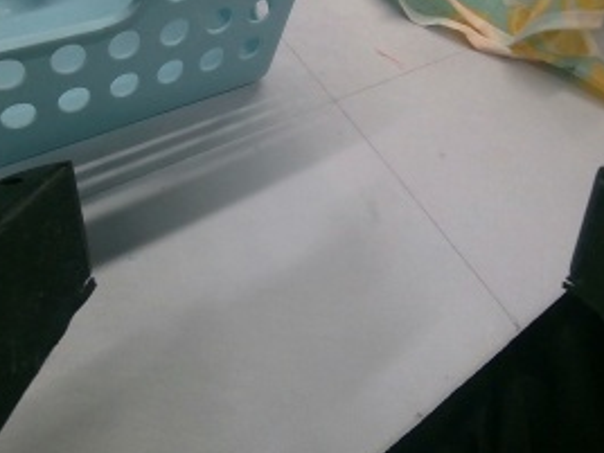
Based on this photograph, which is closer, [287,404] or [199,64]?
[287,404]

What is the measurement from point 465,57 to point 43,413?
8.79 inches

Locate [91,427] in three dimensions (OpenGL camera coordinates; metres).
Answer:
(-0.051, -0.049, -0.119)

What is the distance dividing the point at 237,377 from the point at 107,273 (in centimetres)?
4.7

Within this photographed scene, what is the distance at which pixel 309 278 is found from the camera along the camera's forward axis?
0.507 feet

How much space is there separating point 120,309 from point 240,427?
4.5cm

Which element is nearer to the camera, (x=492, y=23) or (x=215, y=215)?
(x=215, y=215)

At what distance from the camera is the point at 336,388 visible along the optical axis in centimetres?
13.9

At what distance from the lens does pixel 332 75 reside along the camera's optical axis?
20.3 centimetres

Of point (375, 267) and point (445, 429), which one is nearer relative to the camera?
point (445, 429)

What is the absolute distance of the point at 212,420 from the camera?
0.127 m

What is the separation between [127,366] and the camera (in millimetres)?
128

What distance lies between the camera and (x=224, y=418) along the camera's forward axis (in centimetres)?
12.8

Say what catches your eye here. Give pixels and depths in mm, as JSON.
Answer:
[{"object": "light blue perforated basket", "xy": [48, 80], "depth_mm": 127}]

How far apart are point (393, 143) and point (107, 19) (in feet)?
0.368

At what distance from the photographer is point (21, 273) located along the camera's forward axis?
67 mm

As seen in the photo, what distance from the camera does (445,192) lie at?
0.188 metres

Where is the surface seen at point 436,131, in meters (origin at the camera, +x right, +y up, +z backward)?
(0.056, 0.039, -0.203)
